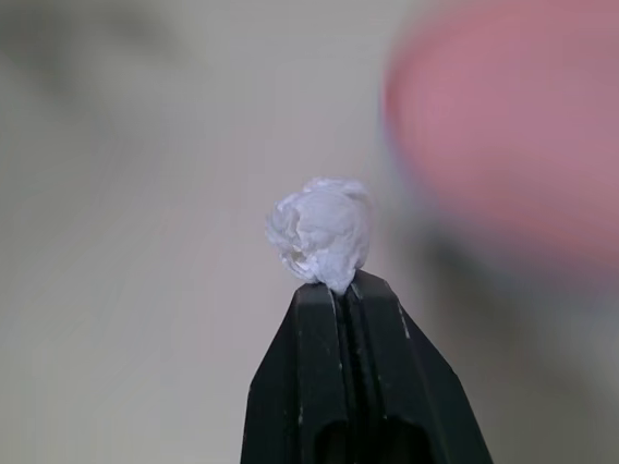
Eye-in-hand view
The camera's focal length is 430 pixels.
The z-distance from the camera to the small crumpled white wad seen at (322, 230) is 9.2 cm.
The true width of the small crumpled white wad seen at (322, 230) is 2.3 cm.
